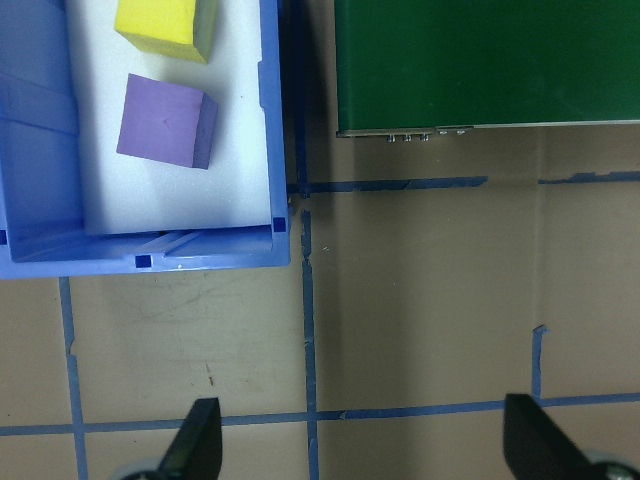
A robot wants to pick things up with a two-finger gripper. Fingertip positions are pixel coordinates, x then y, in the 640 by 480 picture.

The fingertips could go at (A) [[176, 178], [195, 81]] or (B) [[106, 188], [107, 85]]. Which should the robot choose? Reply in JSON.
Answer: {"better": "A", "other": "misses"}

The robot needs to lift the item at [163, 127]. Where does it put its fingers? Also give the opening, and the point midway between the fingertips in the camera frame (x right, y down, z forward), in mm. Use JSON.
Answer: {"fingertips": [[160, 180], [178, 72]], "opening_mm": 90, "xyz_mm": [-128, -94, 384]}

